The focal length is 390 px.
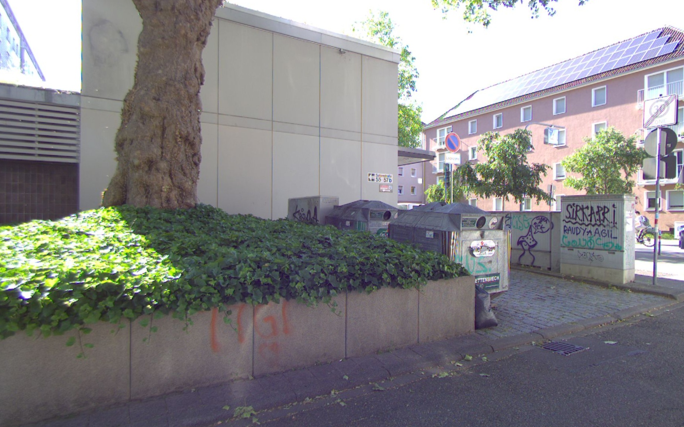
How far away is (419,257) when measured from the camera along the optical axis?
16.0 feet

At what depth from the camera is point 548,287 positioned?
780 centimetres

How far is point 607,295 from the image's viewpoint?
7214 mm

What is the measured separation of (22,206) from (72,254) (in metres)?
8.66

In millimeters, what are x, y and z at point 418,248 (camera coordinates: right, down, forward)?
(1081, 469, 5549)

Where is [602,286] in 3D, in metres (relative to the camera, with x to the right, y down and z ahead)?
(5.49, 1.48, 8.13)

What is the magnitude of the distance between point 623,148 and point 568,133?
10829 mm

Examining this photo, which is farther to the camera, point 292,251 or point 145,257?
point 292,251

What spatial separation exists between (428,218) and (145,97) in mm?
4910

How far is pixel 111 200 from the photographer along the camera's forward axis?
21.4 ft

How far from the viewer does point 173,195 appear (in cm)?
674

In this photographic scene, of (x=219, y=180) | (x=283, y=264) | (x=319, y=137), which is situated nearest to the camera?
(x=283, y=264)

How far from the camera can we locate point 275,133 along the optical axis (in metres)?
12.5

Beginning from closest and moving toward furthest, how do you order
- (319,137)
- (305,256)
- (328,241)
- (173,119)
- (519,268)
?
(305,256), (328,241), (173,119), (519,268), (319,137)

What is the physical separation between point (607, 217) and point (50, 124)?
43.2ft

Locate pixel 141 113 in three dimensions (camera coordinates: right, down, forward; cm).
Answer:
(-322, -154, 643)

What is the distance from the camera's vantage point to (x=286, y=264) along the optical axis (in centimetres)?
398

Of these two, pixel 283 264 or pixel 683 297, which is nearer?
pixel 283 264

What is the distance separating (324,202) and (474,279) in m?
4.25

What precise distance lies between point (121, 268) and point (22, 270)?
66cm

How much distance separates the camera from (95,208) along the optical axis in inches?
245

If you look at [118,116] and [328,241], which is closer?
[328,241]

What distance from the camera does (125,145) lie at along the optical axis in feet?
21.0
